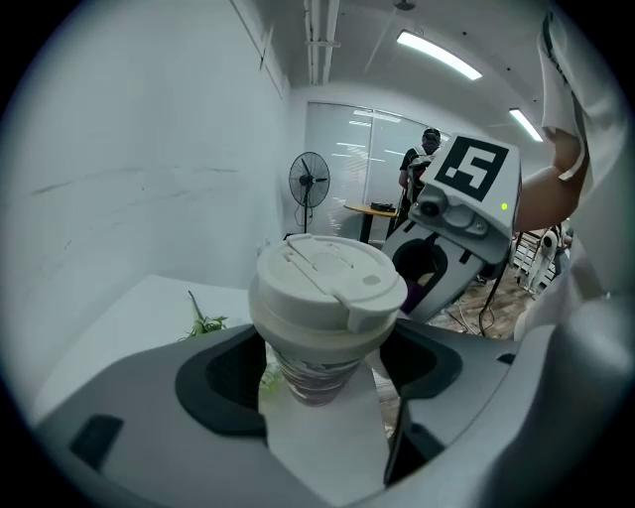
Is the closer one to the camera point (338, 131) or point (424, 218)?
point (424, 218)

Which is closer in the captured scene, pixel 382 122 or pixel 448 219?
pixel 448 219

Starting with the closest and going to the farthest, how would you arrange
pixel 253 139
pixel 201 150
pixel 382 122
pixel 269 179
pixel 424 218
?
pixel 424 218
pixel 201 150
pixel 253 139
pixel 269 179
pixel 382 122

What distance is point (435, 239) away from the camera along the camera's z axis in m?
0.13

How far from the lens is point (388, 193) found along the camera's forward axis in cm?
242.9

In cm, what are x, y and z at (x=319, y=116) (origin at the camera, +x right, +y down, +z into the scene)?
(3.1, -216.5, 190.4)

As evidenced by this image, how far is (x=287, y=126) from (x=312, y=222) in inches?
64.42

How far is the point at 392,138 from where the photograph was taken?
203.9cm

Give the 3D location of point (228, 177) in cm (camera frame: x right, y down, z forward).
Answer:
(-53.7, -45.2, 76.7)

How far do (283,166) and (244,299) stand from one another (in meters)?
2.24

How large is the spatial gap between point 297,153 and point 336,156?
2.104 ft

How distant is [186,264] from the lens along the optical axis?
1.649 feet

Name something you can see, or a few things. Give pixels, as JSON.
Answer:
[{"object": "white lid", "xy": [324, 288]}]

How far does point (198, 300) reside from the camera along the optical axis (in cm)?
28.4

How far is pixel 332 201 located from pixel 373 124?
1.52 metres

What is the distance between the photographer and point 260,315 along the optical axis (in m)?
0.09

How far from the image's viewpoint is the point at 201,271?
0.61 metres

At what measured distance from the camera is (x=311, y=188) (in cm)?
210.1
